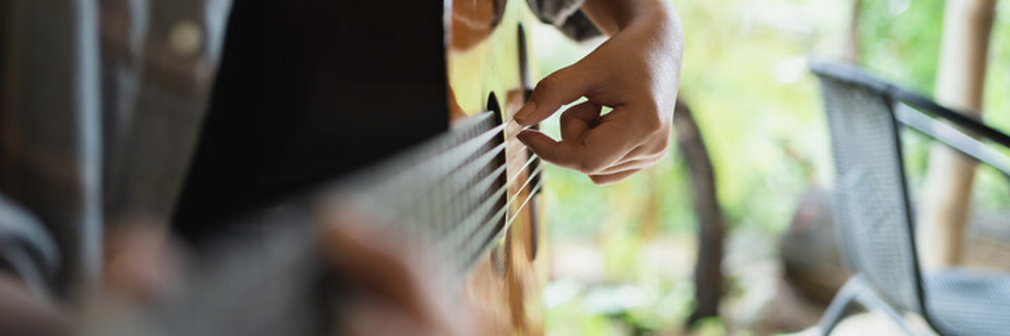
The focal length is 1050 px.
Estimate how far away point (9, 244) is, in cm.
61.7
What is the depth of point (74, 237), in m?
0.67
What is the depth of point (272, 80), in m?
0.86
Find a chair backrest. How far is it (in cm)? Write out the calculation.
Position in the image: (872, 184)
Endpoints: (846, 66), (900, 307)
Span in the image = √((900 - 846)² + (307 - 66)²) = 247 px
Physical span ≈ 42.0 cm
Distance from the camera = focal length · physical span / span in the image = 1050 · 42.0 / 247 = 178.5 cm
